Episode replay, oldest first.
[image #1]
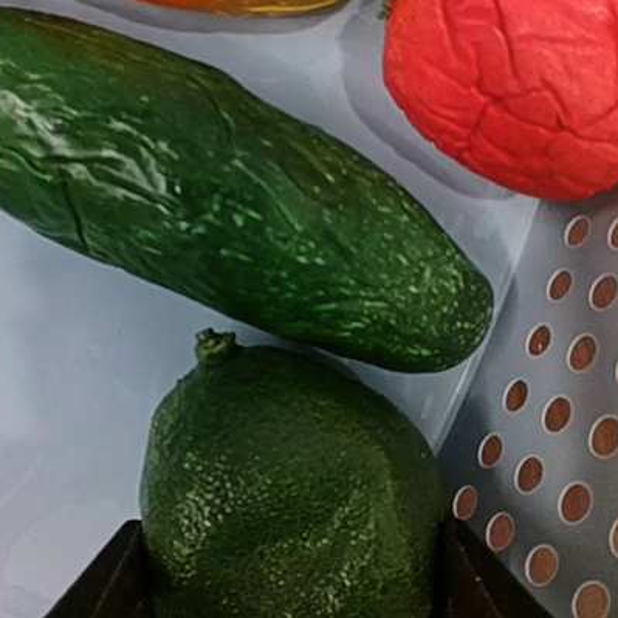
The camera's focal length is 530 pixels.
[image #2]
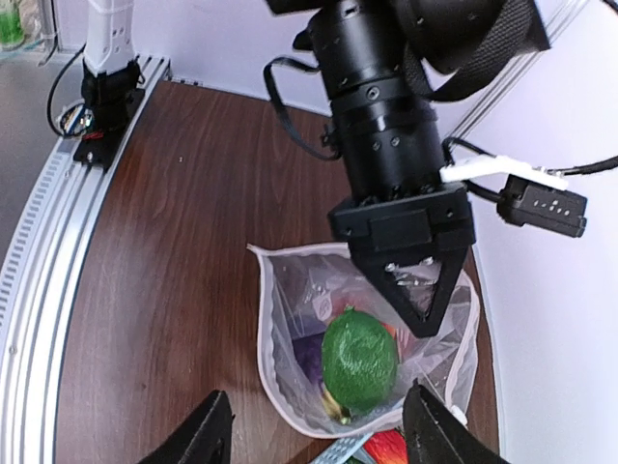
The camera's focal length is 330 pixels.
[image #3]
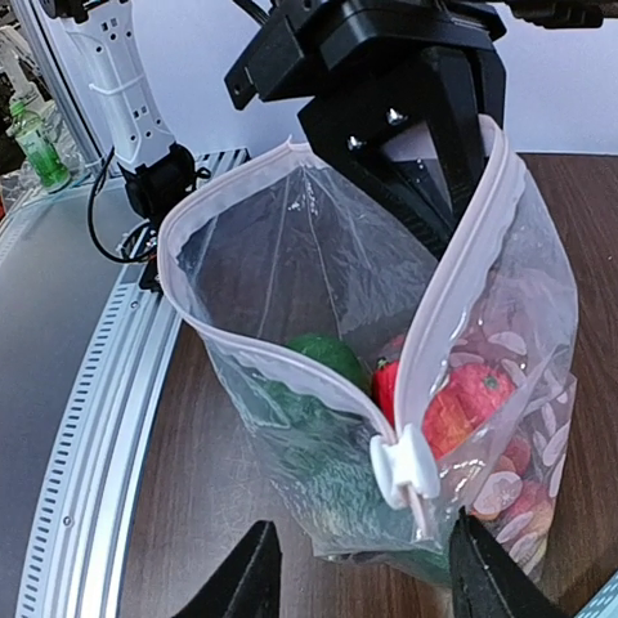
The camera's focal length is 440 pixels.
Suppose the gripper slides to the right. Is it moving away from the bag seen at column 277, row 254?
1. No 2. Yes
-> 2
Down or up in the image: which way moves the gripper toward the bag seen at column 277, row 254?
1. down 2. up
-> 2
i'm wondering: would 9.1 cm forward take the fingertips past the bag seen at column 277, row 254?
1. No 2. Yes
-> 1
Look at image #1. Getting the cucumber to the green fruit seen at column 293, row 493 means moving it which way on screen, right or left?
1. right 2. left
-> 1
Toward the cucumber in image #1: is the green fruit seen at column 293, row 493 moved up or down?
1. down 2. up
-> 2
